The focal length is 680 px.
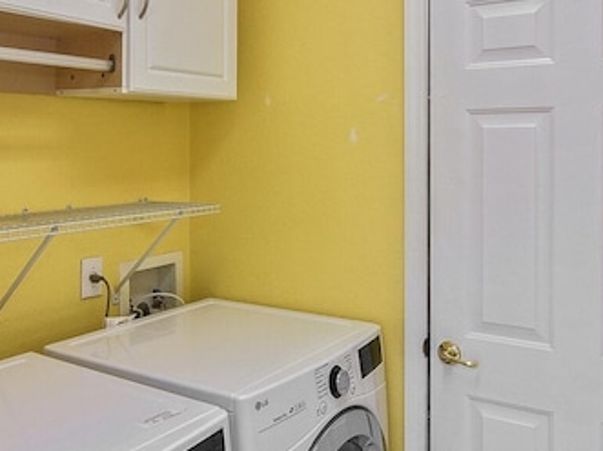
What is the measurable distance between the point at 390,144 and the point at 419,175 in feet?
0.46

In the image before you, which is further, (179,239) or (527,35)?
(179,239)

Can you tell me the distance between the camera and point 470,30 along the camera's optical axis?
190cm

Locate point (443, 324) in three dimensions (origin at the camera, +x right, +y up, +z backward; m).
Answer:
(0.42, -0.29, -2.00)

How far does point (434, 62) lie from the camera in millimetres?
1955

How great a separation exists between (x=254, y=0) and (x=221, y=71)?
34 centimetres

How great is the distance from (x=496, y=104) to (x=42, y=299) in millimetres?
1409

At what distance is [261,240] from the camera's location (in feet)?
7.65

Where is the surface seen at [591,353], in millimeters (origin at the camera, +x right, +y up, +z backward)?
(757, -335, -1789)

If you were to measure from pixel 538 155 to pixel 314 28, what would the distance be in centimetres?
82

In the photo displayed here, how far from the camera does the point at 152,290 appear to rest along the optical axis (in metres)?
2.37

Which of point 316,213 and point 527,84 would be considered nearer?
point 527,84

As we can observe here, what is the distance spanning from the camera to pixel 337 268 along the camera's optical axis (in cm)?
219

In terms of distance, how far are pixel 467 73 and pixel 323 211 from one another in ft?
2.05

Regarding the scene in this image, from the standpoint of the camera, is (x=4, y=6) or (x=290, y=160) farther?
(x=290, y=160)

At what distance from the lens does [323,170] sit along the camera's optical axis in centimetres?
219

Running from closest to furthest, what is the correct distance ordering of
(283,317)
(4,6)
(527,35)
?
(4,6), (527,35), (283,317)

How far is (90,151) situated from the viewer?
211 centimetres

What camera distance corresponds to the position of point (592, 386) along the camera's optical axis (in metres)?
1.79

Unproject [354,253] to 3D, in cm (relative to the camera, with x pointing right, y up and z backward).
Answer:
(17, -9, -215)

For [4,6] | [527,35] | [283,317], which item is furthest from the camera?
[283,317]

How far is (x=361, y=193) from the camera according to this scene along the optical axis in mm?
2122

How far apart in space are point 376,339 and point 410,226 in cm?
35
